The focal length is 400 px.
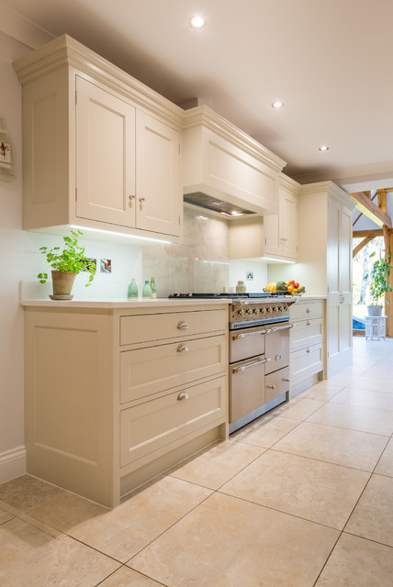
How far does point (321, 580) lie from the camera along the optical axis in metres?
1.36

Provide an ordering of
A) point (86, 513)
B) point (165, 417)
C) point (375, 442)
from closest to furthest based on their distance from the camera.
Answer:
point (86, 513) < point (165, 417) < point (375, 442)

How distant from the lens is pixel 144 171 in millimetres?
2537

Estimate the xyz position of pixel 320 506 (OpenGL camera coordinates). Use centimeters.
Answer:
(57, -98, -183)

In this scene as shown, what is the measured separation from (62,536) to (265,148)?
344 cm

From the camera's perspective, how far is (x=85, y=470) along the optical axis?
189 centimetres

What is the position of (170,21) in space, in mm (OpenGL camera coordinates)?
(-148, 1543, -2246)

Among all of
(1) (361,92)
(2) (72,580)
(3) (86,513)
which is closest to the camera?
(2) (72,580)

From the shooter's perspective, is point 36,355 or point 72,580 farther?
point 36,355

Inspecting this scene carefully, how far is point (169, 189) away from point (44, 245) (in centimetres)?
95

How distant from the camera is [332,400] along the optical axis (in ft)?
11.9

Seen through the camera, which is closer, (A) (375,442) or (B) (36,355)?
(B) (36,355)

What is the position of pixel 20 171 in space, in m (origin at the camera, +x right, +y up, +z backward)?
(-0.99, 0.69, -2.23)

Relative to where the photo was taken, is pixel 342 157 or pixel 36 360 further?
pixel 342 157

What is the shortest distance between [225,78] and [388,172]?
9.28 feet

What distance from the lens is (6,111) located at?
2.17m

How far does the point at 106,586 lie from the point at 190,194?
259 cm

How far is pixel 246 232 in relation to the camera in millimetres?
4125

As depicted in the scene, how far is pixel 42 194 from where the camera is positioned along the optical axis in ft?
7.04

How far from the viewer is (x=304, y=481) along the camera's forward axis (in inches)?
81.0

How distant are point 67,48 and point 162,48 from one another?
0.73 m

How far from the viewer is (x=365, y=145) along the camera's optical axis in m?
4.15

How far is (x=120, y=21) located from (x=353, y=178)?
3.64 metres
